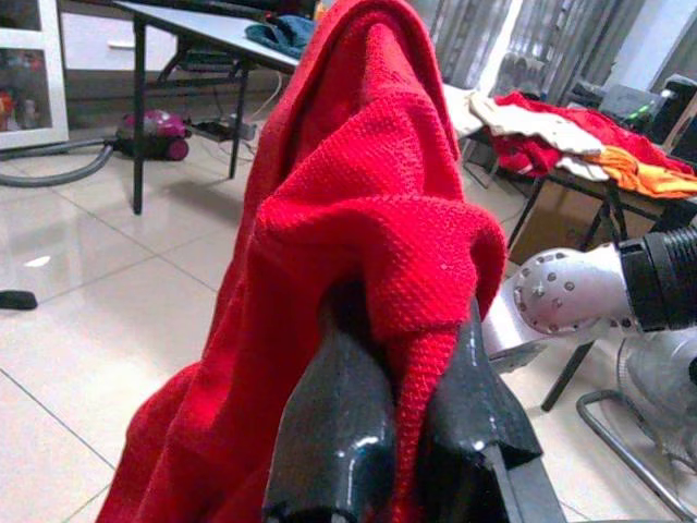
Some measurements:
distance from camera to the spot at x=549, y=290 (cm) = 29
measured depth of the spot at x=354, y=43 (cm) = 11
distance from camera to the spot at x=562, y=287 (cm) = 28
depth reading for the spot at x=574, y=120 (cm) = 102
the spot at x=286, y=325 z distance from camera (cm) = 10
